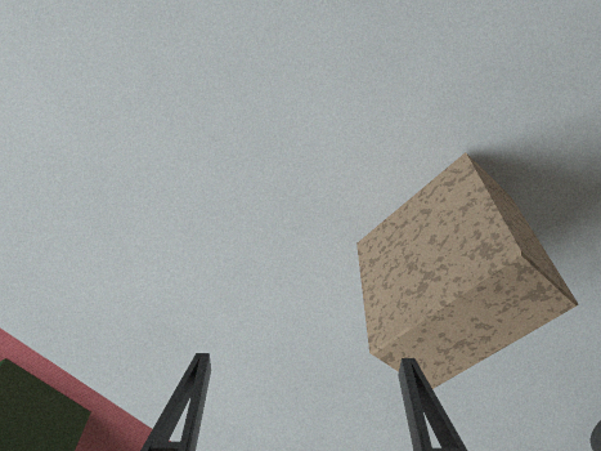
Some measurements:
The vector from the box near x=456, y=276 to pixel x=474, y=7 has a length of 93 millimetres.
Of the box near x=456, y=276 and pixel x=554, y=324, the one in front from the camera's view is the box near x=456, y=276.
The segment joining pixel x=166, y=54 and pixel x=299, y=184 has a length of 73 millimetres.
The camera depth at pixel x=273, y=237 is 229 millimetres.
The distance from the camera to pixel x=27, y=114 is 197 millimetres.
Checking pixel x=299, y=184 against pixel x=166, y=54, the farther from the camera turns out to be pixel x=299, y=184.
The range from the camera to pixel x=474, y=7 is 172 millimetres.
